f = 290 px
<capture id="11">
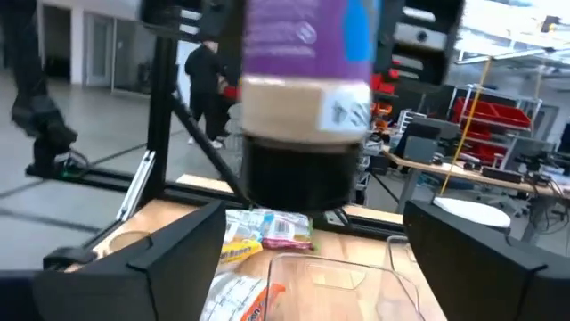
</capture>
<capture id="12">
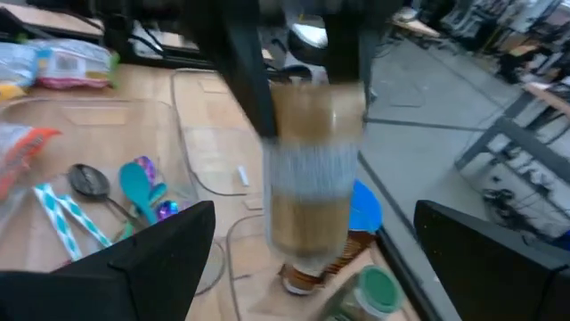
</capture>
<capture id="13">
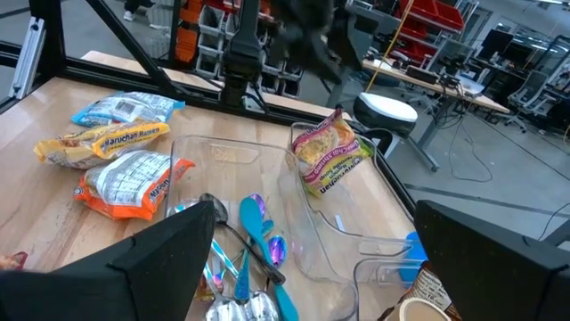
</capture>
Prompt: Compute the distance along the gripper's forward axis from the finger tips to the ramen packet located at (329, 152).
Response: Projected onto the approach axis, the distance from the fingertips to the ramen packet located at (329, 152) comes to 36.7 cm.

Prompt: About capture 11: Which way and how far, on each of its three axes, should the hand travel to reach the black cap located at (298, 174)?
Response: The fingertips will meet the black cap located at (298, 174) after a gripper-frame move of 0.7 cm to the left, 2.3 cm up and 1.8 cm back.

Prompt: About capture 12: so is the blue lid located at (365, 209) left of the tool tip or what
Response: No

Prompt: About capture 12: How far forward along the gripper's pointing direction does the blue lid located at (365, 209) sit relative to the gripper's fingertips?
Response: The along-axis distance from the fingertips to the blue lid located at (365, 209) works out to 30.0 cm.

